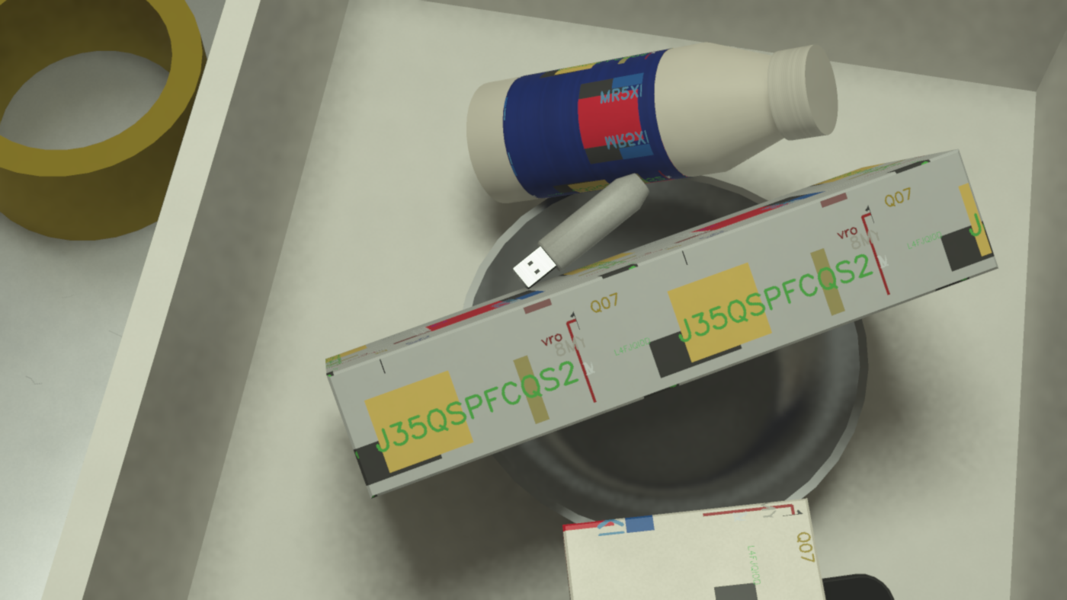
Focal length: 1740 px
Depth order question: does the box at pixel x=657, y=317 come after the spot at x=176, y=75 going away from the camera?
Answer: No.
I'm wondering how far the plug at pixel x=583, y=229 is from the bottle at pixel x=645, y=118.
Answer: 4.4 centimetres.
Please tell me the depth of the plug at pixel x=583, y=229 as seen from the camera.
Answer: 56.9 centimetres.
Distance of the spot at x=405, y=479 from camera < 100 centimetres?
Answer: Yes.
